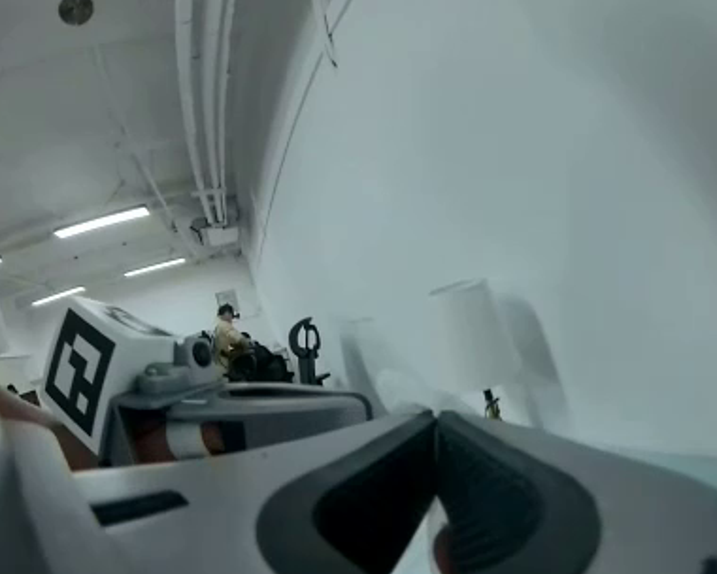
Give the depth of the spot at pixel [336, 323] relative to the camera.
1541mm from the camera.
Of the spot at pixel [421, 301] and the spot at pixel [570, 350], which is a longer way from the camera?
The spot at pixel [421, 301] lies farther out.
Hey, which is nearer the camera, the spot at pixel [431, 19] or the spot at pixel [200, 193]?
The spot at pixel [431, 19] is nearer.
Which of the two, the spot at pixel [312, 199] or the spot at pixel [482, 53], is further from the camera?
It would be the spot at pixel [312, 199].
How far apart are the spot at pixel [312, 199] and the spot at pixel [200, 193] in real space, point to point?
~2086mm
